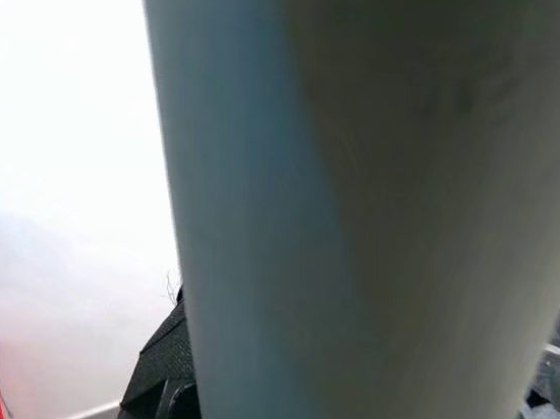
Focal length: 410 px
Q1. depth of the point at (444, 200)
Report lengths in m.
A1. Roughly 0.049 meters from the viewpoint.

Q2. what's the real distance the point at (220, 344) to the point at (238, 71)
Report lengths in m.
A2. They're about 0.037 meters apart.

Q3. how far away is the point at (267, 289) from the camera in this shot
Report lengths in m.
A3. 0.053 meters or so.

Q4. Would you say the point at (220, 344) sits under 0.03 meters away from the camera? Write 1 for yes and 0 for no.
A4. 0

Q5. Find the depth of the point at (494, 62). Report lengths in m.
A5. It's 0.047 meters away.

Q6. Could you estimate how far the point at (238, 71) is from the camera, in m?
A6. Close to 0.048 meters.

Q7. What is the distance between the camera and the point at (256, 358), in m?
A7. Close to 0.057 meters.

